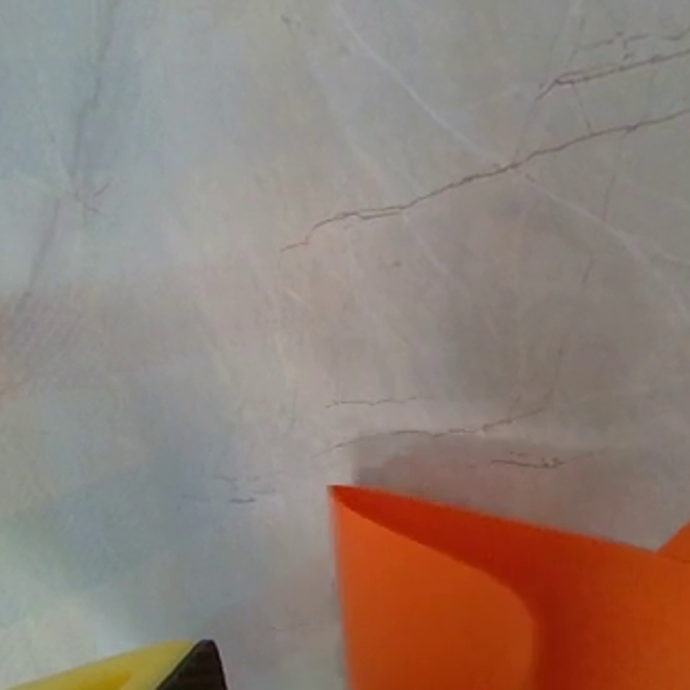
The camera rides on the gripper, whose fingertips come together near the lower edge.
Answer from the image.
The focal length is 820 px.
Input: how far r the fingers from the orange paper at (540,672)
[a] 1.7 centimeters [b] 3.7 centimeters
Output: [a]
